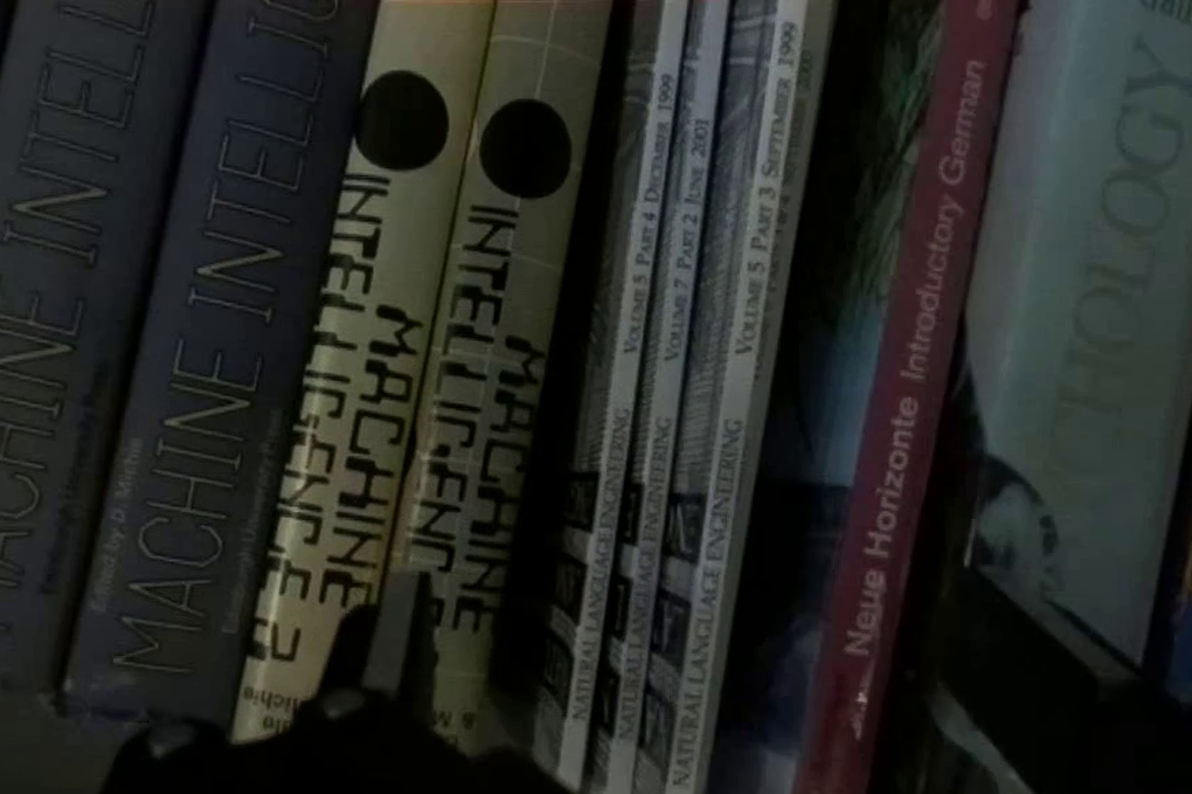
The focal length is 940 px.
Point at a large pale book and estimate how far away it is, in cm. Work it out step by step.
Location: (341, 481)
Opposite edges: (310, 358), (421, 380)
Size in pixels = √((421 − 310)² + (380 − 358)²) = 113 px
Actual size ≈ 2.7 cm
Distance = focal length × actual size / size in pixels = 940 × 2.7 / 113 = 22.5 cm
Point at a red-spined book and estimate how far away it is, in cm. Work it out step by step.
Location: (938, 237)
Opposite edges: (867, 400), (939, 414)
Size in pixels = √((939 − 867)² + (414 − 400)²) = 73 px
Actual size ≈ 1.6 cm
Distance = focal length × actual size / size in pixels = 940 × 1.6 / 73 = 20.6 cm
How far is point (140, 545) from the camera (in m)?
0.216
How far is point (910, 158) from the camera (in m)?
0.191
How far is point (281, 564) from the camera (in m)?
0.223
